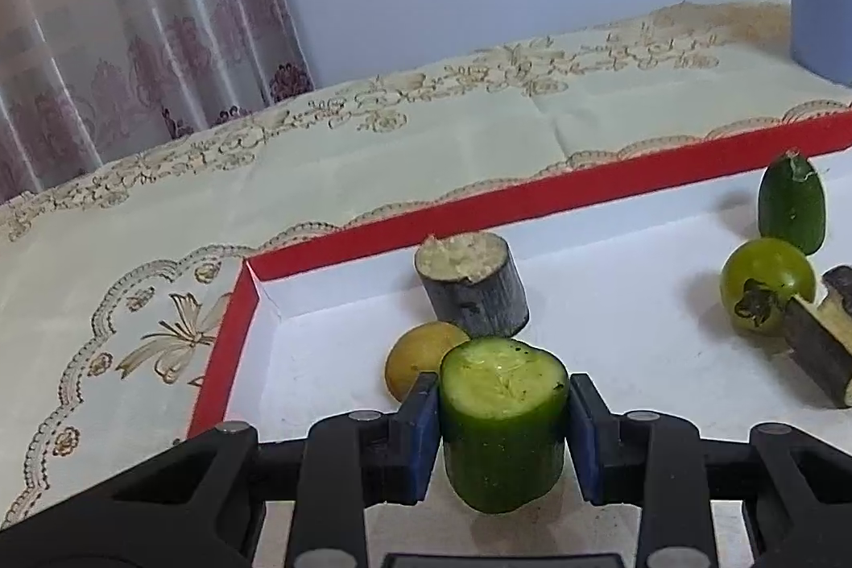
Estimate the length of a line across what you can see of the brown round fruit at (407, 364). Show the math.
Actual span ≈ 3.0 cm
Opposite edges: (385, 387), (449, 323)
Apparent span = √((449 − 385)² + (387 − 323)²) = 91 px
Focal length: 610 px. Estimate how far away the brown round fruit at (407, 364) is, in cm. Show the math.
Depth = focal length × actual span ÷ apparent span = 610 × 3.0 ÷ 91 = 20.1 cm
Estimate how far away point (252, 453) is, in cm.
8.8
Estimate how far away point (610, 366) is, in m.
0.21
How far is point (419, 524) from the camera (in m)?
0.17
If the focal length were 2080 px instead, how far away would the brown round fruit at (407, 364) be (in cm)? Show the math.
Depth = focal length × actual span ÷ apparent span = 2080 × 3.0 ÷ 91 = 68.6 cm
